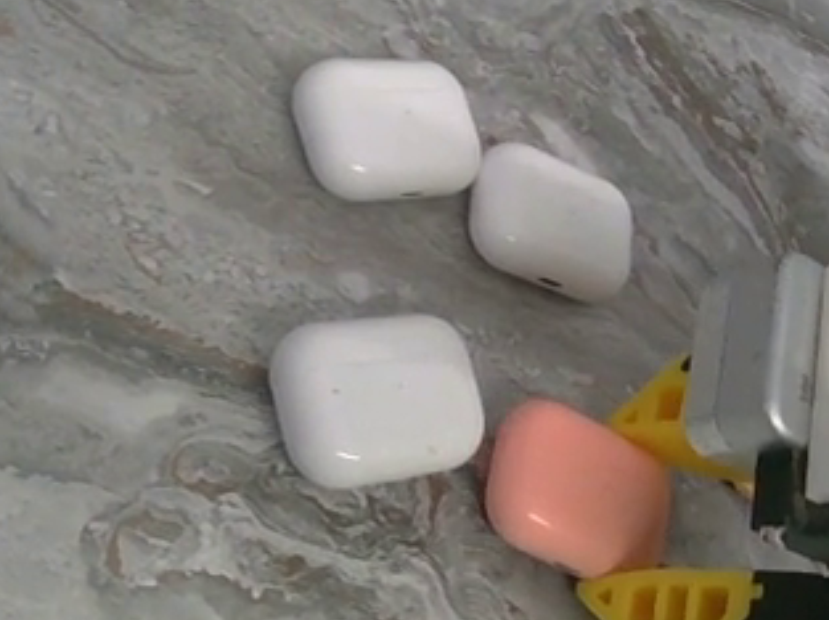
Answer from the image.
Q: open gripper how much for the pink case at (573, 496)? Report lengths in cm. Reply in plain English.
A: I'd say 4.3 cm.
Q: Can you estimate how far the white charging case at (380, 404) is from the pink case at (573, 496)? Report lengths in cm. Reply in plain English.
A: roughly 6.4 cm
Q: Estimate how far from the lens the white charging case at (380, 404) is. Report lengths in cm. Reply in plain English.
A: 27.1 cm or so.
Q: Compute the depth of the pink case at (573, 496) in camera coordinates. Report lengths in cm. Reply in plain English.
A: 29.2 cm from the camera.
